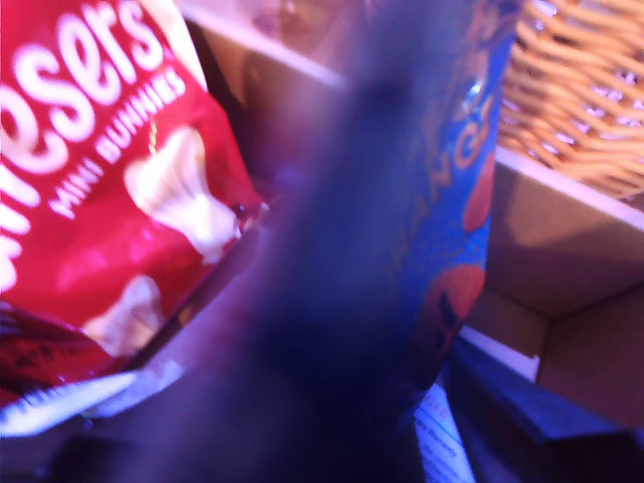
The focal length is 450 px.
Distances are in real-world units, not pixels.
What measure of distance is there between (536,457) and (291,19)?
0.688ft

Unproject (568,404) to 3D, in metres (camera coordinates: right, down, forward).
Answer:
(0.046, 0.030, 0.088)

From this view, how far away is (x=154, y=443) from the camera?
7.9cm

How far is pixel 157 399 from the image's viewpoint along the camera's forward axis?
0.302 feet

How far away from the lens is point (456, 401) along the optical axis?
11.7cm

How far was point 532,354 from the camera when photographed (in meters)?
0.168

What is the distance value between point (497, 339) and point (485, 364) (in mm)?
68

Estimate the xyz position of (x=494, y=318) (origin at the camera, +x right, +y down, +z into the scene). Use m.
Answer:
(0.062, 0.027, 0.172)

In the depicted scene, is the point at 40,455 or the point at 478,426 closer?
the point at 40,455

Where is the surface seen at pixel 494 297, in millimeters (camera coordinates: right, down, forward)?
(63, 19, 175)

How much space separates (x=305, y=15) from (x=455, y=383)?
186 mm

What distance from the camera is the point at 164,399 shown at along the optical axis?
0.092m

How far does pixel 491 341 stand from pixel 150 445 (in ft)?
0.419

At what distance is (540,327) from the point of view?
0.172 metres

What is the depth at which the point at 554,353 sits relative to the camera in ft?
0.532

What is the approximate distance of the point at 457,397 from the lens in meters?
0.116

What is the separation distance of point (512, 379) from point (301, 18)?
19.3cm

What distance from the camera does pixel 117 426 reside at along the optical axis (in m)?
0.083

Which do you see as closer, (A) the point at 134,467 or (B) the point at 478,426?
(A) the point at 134,467
